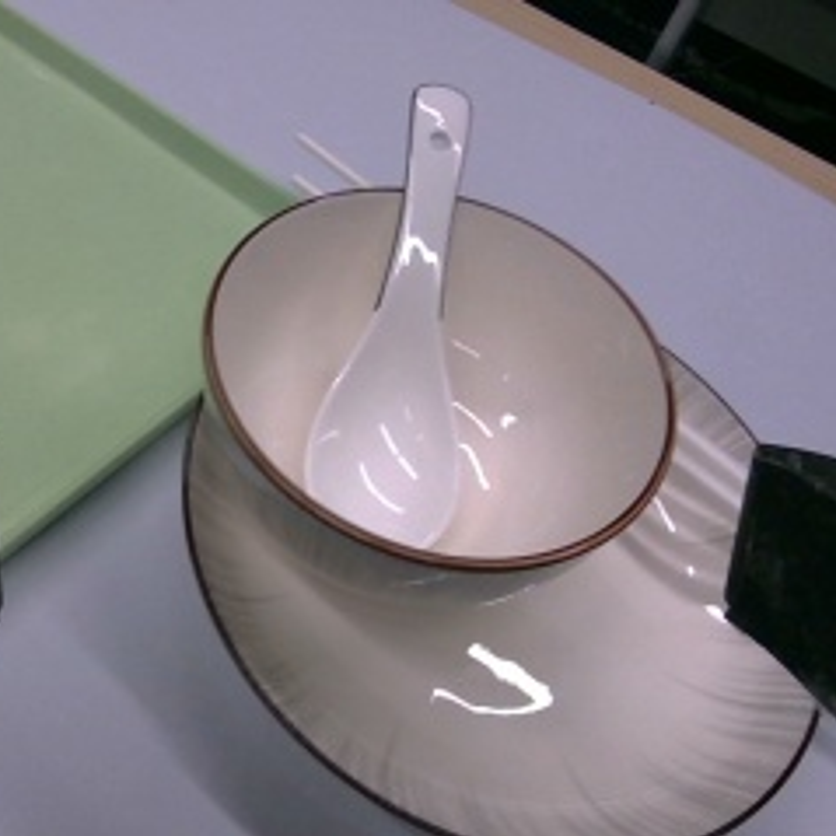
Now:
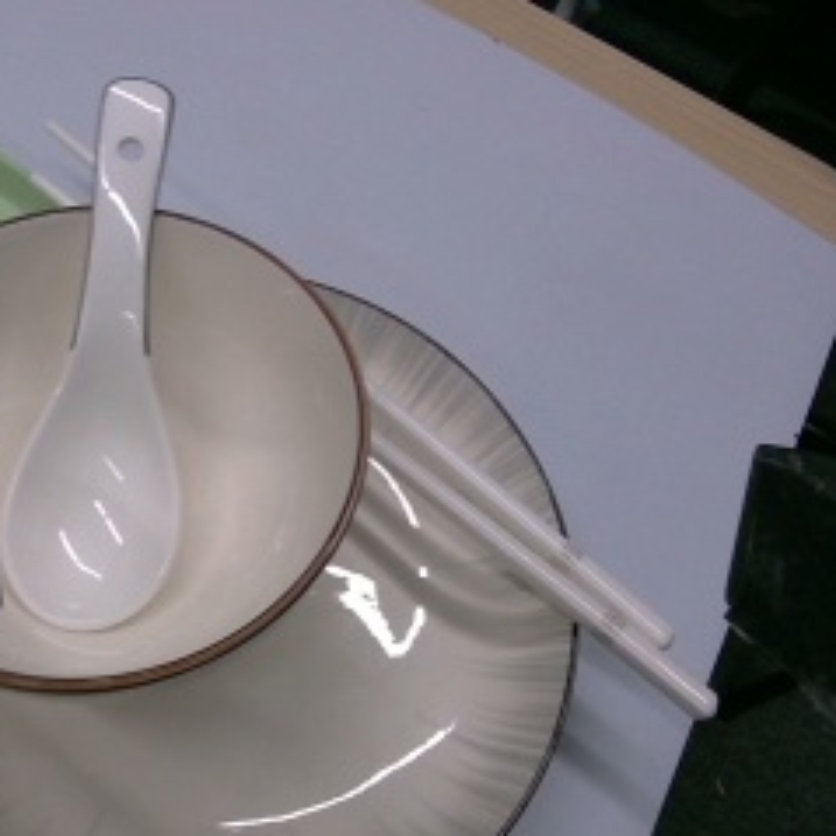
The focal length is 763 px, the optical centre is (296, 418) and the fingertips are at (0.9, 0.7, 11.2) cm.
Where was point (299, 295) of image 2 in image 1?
[592, 278]
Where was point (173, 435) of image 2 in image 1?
[455, 394]
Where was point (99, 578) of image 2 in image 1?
[396, 510]
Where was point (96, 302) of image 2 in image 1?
[402, 271]
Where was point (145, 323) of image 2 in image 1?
[441, 293]
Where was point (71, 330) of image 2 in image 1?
[376, 294]
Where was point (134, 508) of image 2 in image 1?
[424, 454]
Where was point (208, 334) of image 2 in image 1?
[494, 308]
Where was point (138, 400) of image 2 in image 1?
[430, 358]
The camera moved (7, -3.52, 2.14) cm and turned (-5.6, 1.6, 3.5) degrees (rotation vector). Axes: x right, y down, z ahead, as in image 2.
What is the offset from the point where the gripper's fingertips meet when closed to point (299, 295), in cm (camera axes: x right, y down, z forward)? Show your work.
Match in image 1: (592, 278)
Lens distortion: small
With the camera's turn undone = (592, 278) rotated by (5.6, -1.6, -3.5) degrees = (563, 184)
Parallax in x = 563 - 299 = 264 px
Pixels from centre = 563 - 296 = 267 px
Depth = (focal length * move right - pixels from centre * move ahead) / parallax = (763 * 7 - 267 * 2.14) / 264 = (5341 - 571.38) / 264 = 4769.62 / 264 = 18.1 cm
Right of the camera = (x - centre x) * depth / focal length = (299 - 296) * 18.1 / 763 = 0.1 cm
Down from the camera = (y - centre y) * depth / focal length = (295 - 418) * 18.1 / 763 = -2.9 cm
From the fingertips = (right, down, depth) - fingertips = (0.1, -2.9, 18.1) - (0.9, 0.7, 11.2) = (-0.8, -3.6, 6.9) cm
If I closed now, would that point be between the fingertips? no
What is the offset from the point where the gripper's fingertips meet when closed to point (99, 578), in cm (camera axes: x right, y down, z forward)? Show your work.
Match in image 1: (396, 510)
Lens distortion: small
With the camera's turn undone = (396, 510) rotated by (5.6, -1.6, -3.5) degrees = (377, 429)
Parallax in x = 377 - 99 = 278 px
Pixels from centre = 377 - 296 = 81 px
Depth = (focal length * move right - pixels from centre * move ahead) / parallax = (763 * 7 - 81 * 2.14) / 278 = (5341 - 173.34) / 278 = 5167.66 / 278 = 18.6 cm
Right of the camera = (x - centre x) * depth / focal length = (99 - 296) * 18.6 / 763 = -4.8 cm
Down from the camera = (y - centre y) * depth / focal length = (578 - 418) * 18.6 / 763 = 3.9 cm
From the fingertips = (right, down, depth) - fingertips = (-4.8, 3.9, 18.6) - (0.9, 0.7, 11.2) = (-5.7, 3.2, 7.4) cm
If I closed now, would that point be between the fingertips? no
